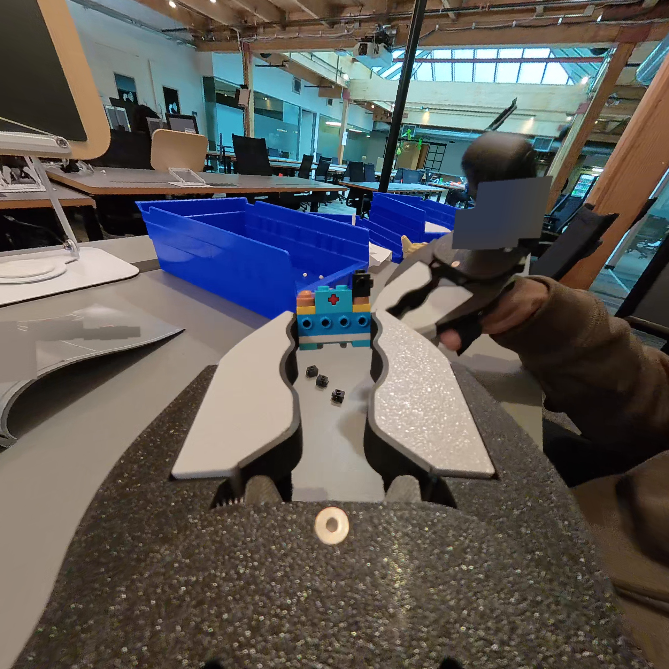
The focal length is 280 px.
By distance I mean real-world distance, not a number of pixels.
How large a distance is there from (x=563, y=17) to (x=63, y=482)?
6.81m

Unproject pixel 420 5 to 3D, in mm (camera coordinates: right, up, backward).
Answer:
(359, 1371, -1169)

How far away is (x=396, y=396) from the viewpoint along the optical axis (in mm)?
81

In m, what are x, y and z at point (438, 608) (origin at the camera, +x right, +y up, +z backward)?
(0.015, -0.040, -0.041)

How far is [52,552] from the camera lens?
14.9cm

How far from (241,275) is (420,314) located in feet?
0.79

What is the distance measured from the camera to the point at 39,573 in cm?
14.1

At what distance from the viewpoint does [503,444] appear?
0.07m

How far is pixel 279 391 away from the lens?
83 millimetres

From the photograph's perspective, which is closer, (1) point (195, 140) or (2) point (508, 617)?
(2) point (508, 617)

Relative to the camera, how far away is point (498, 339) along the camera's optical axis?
0.982 ft

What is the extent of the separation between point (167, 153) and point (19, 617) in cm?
213.4

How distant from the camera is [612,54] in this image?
393.8 cm

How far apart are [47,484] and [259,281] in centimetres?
25.3

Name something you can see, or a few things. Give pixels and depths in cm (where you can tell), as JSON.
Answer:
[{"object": "blue bin", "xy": [253, 253], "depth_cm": 33.1}, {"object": "grey table", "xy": [188, 341], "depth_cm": 31.5}, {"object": "lego assembly", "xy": [333, 315], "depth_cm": 12.2}, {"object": "open instruction booklet", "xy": [90, 336]}]

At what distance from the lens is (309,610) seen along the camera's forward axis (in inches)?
1.59

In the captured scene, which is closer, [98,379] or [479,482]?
[479,482]

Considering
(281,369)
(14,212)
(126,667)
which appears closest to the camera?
(126,667)
